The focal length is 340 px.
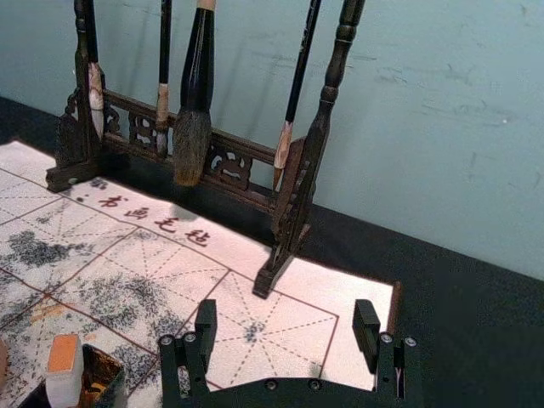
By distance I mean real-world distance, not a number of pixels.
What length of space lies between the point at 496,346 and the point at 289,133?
24.3 cm

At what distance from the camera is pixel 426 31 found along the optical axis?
12.28 inches

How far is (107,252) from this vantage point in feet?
0.946

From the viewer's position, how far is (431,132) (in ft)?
1.133

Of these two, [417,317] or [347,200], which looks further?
[347,200]

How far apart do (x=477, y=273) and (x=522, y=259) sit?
5.8 cm

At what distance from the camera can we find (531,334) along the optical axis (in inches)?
11.42

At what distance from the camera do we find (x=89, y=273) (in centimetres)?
26.7

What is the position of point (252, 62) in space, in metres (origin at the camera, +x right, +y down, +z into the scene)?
(-0.020, -0.164, 0.386)

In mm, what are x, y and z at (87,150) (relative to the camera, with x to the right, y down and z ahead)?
(-200, -59, 366)

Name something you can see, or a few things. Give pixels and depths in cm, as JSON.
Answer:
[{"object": "block", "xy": [64, 374], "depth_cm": 13.0}]

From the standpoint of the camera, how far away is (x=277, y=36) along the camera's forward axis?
14.36 inches

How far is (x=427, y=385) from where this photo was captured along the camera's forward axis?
234 mm

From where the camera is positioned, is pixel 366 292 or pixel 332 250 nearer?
pixel 366 292

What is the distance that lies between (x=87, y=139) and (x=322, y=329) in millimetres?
307

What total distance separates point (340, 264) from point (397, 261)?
66 mm

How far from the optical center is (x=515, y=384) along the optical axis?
0.245 m

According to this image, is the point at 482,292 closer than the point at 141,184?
Yes
